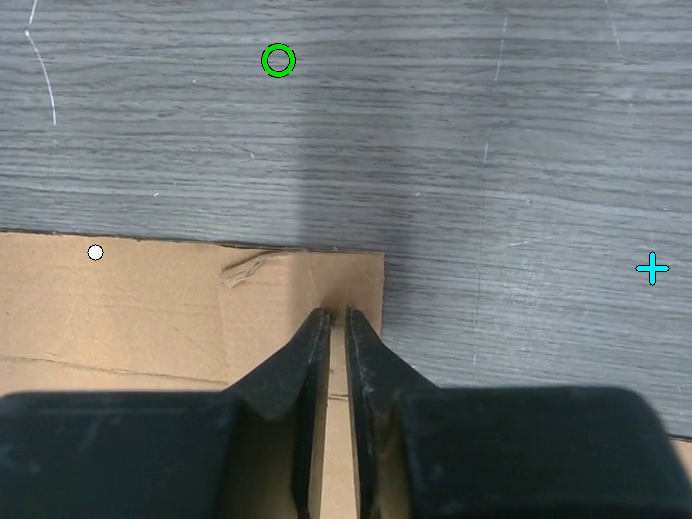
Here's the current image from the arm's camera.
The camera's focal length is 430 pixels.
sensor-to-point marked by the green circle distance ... 12.8 cm
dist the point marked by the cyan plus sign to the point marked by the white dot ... 19.4 cm
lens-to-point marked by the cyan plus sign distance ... 13.1 cm
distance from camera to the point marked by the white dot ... 16.2 cm
